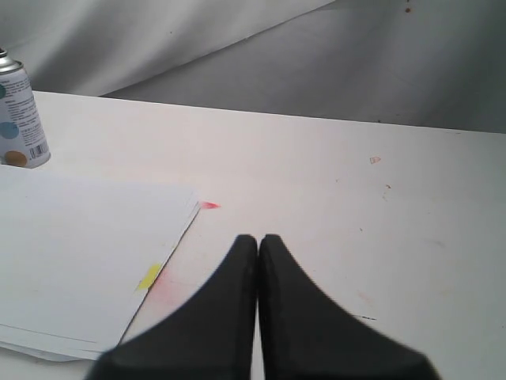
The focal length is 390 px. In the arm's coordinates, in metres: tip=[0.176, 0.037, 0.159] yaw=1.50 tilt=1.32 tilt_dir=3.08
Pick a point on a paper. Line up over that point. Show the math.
Paper: at (83, 241)
Going straight down, the gripper lands: below the image
Offset right in the image: about -0.171 m
Offset up in the image: about 0.210 m
Image right, in the arm's axes = (cos(yaw), sin(yaw)) = (cos(1.50), sin(1.50)) = (0.071, 0.997)
Image up, in the arm's axes = (-sin(yaw), cos(yaw)) = (-0.997, 0.071)
Move = offset right * image right + offset up * image up = -0.171 * (0.071, 0.997) + 0.210 * (-0.997, 0.071) = (-0.222, -0.156) m
Goal = tip + move = (0.176, 0.037) + (-0.222, -0.156) = (-0.046, -0.119) m
Length of the move = sqrt((-0.222)^2 + (-0.156)^2) = 0.271 m
Lined up already (within 0.02 m)? 0.271 >= 0.02, so no
